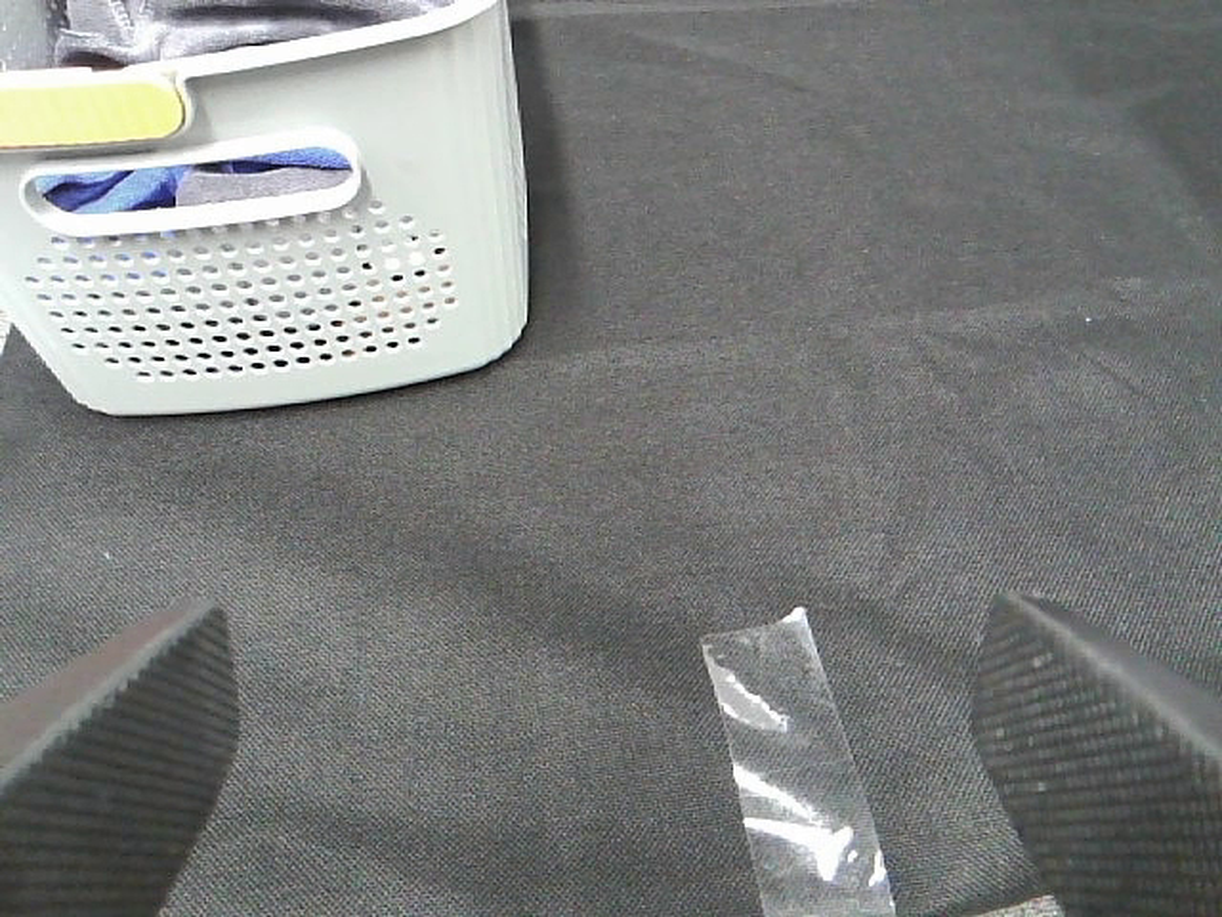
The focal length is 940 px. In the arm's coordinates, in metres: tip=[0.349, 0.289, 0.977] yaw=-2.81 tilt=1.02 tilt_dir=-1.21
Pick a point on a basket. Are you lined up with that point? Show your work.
Basket: pixel (289, 287)
Where the gripper would land if lowered vertically: below the picture
Error right in the picture ≈ -0.139 m
Error up in the picture ≈ 0.240 m
Picture right, in the arm's axes = (cos(yaw), sin(yaw)) = (cos(-2.81), sin(-2.81)) = (-0.946, -0.326)
Picture up, in the arm's axes = (-sin(yaw), cos(yaw)) = (0.326, -0.946)
Move = error right * picture right + error up * picture up = -0.139 * (-0.946, -0.326) + 0.240 * (0.326, -0.946) = (0.210, -0.182) m
Goal = tip + move = (0.349, 0.289) + (0.210, -0.182) = (0.559, 0.107) m
Distance to move = sqrt(0.210^2 + (-0.182)^2) = 0.278 m
Lined up (within 0.02 m)? 0.278 >= 0.02, so no
